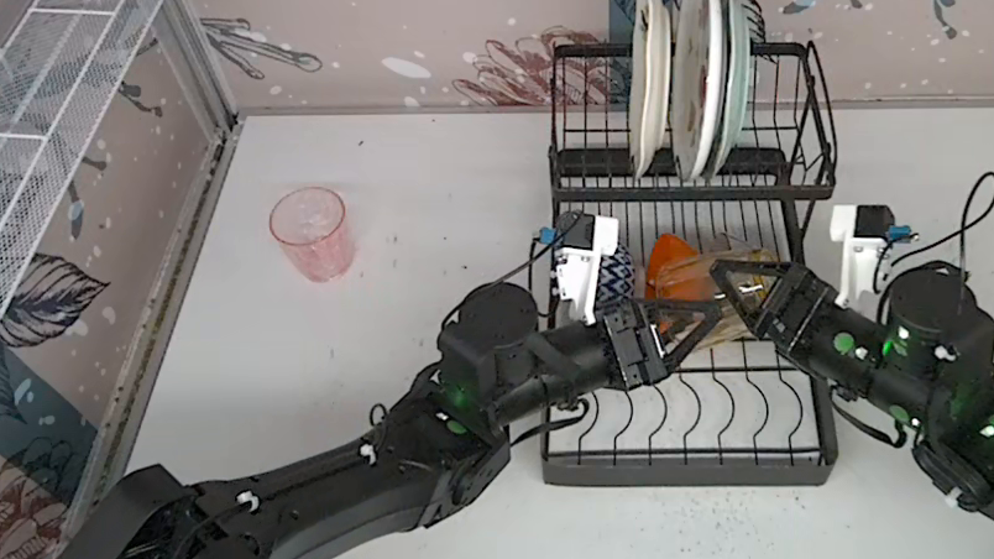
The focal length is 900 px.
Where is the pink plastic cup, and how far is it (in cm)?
(317, 224), 103.1 cm
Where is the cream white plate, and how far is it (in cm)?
(650, 35), 76.2 cm
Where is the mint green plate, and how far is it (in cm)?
(721, 20), 76.7 cm
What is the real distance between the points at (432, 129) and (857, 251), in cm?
67.8
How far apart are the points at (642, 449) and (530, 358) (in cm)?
31.3
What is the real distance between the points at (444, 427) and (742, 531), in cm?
36.6
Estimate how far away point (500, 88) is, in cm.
125.8
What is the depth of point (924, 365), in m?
0.617
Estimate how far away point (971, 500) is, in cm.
59.9
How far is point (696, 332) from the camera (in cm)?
71.7
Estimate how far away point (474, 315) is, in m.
0.635
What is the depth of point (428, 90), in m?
1.258
